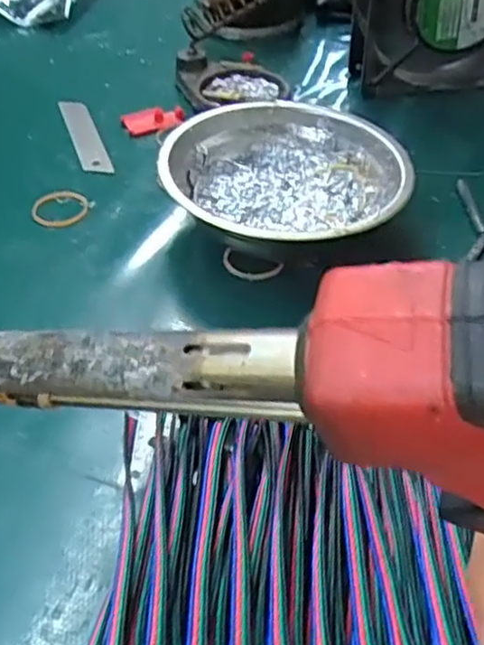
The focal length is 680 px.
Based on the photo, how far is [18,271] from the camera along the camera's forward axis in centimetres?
36.1

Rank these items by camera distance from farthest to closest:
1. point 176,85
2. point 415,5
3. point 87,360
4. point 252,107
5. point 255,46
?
point 255,46 > point 176,85 > point 415,5 > point 252,107 > point 87,360

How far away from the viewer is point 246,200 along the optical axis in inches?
14.63

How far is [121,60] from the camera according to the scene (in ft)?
1.781

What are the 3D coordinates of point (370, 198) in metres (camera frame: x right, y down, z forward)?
(0.069, -0.068, 0.369)

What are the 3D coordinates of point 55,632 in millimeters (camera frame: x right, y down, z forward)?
(-62, 102, 229)

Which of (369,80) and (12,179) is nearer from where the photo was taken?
(12,179)

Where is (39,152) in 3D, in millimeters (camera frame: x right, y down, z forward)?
(-137, -115, 446)

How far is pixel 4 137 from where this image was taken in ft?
1.529

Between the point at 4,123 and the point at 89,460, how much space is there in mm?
308

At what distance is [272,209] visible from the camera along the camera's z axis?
0.370 meters

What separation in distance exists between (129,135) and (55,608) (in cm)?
31.5

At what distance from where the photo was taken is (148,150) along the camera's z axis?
436mm

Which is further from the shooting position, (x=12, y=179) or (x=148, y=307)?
(x=12, y=179)

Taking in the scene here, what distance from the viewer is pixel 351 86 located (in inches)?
20.06

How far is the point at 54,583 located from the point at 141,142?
29.6 cm

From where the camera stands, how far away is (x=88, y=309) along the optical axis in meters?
0.345

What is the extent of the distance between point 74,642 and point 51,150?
319mm

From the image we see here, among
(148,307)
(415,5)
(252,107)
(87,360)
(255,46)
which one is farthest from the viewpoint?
(255,46)

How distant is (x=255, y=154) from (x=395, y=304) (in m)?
0.314

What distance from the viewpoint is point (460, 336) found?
0.098m

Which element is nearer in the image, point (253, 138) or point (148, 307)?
point (148, 307)

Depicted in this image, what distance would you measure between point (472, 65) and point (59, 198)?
30.2 centimetres
